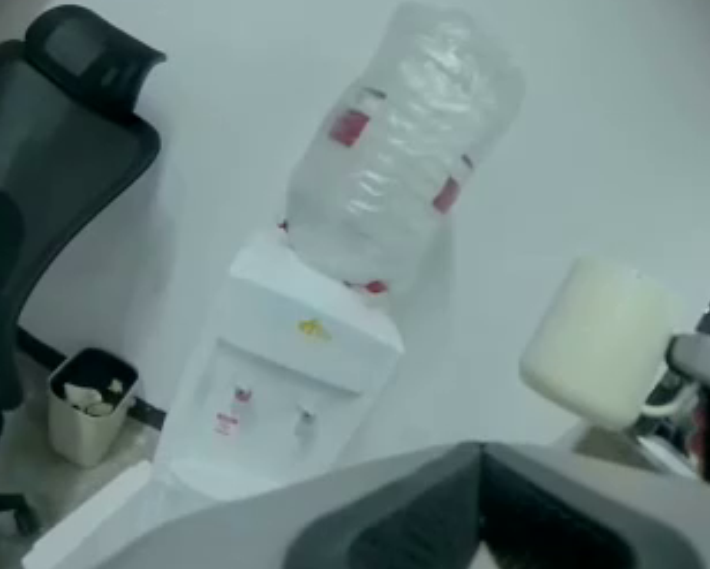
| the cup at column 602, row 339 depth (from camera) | 16.3 centimeters |
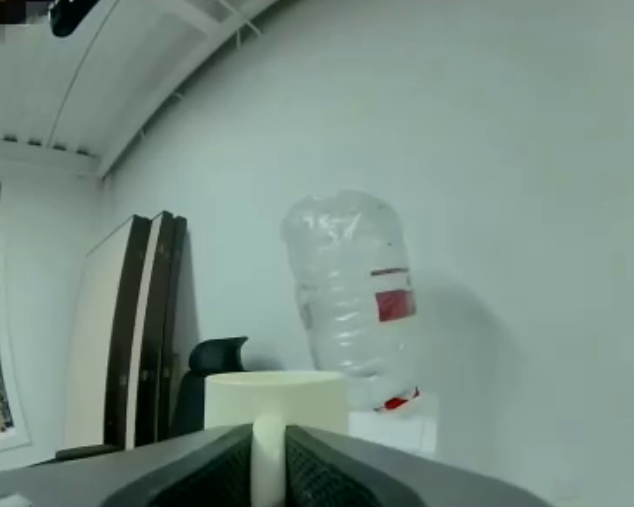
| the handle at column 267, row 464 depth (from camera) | 8.5 centimeters |
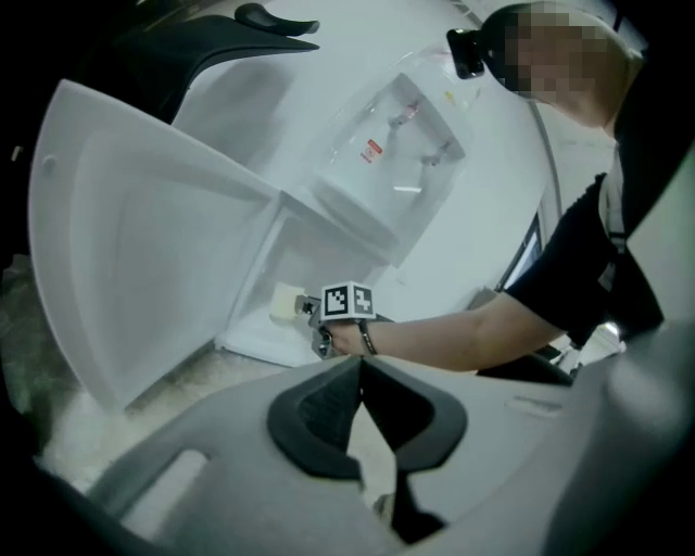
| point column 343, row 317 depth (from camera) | 29.2 centimeters |
